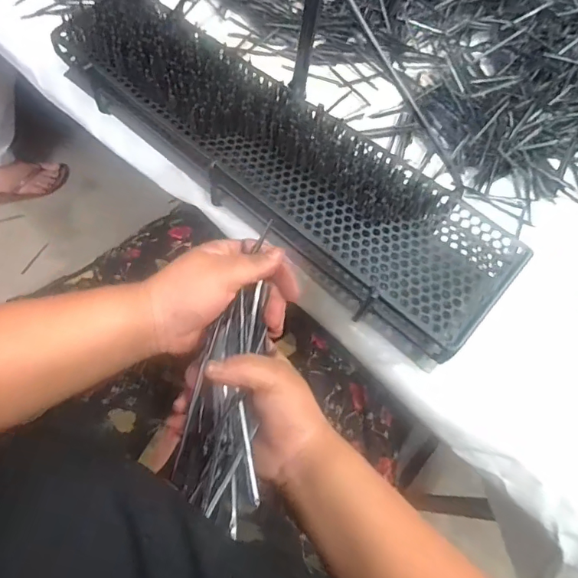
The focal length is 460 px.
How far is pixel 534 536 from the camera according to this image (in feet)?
1.686

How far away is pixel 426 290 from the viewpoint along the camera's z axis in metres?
0.462

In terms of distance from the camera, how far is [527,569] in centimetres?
55.3

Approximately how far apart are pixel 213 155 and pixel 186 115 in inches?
2.14

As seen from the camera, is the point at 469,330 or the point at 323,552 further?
the point at 469,330

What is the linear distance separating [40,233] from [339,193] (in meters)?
0.826

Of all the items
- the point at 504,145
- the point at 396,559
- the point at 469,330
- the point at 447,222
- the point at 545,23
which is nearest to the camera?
the point at 396,559

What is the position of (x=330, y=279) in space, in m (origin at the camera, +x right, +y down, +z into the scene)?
(0.043, -0.012, 0.516)

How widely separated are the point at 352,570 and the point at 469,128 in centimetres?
53.8

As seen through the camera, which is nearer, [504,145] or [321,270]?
[321,270]

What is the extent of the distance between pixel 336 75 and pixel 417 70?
124 millimetres

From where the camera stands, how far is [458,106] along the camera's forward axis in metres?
0.643

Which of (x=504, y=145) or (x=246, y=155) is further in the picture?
(x=504, y=145)

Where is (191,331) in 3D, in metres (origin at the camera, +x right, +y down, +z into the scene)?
(-0.077, 0.033, 0.359)

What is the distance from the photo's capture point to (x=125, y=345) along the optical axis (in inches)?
13.46

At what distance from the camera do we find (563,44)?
2.188ft

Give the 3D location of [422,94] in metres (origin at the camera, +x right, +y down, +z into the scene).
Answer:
(0.185, -0.275, 0.652)

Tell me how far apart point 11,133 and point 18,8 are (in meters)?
0.412

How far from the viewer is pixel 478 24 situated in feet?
2.355

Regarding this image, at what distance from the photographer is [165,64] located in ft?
1.646

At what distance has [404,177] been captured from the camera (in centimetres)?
49.7

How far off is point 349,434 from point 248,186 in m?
0.276

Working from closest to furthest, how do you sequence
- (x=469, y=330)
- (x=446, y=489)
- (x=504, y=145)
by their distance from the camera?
(x=469, y=330) → (x=504, y=145) → (x=446, y=489)
